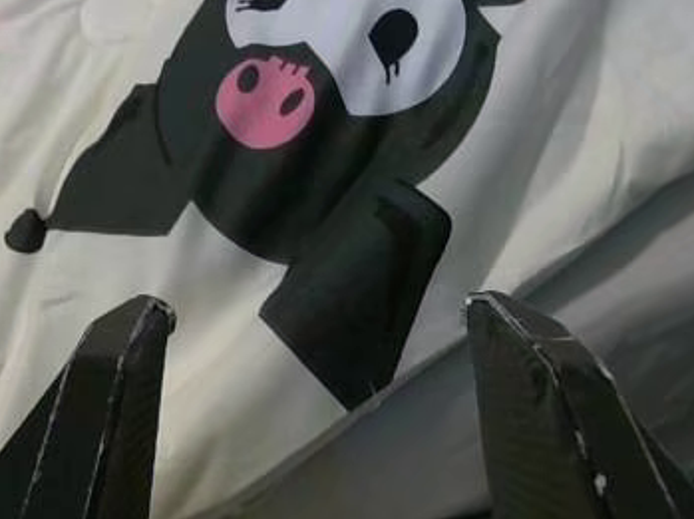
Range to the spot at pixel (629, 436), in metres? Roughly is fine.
0.08

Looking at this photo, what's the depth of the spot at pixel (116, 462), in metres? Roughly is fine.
0.08

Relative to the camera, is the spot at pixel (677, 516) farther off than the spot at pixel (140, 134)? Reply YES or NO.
NO

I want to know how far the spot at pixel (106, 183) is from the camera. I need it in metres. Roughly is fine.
0.31

